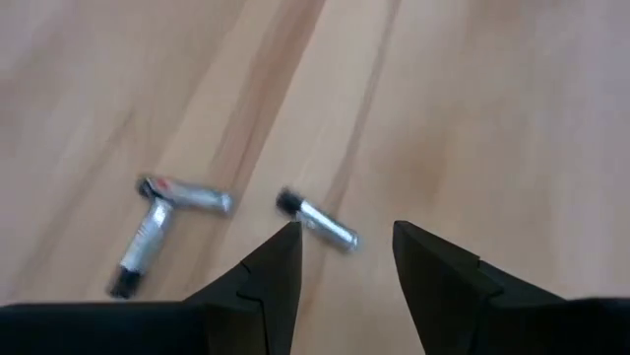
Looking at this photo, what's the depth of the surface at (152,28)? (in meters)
0.184 meters.
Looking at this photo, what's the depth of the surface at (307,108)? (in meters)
0.177 meters.
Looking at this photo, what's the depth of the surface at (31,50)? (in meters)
0.170 meters.
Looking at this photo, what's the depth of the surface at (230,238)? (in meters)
0.148 meters.
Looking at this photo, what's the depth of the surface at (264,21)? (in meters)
0.195 meters.
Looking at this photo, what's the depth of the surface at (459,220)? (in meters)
0.164 meters.
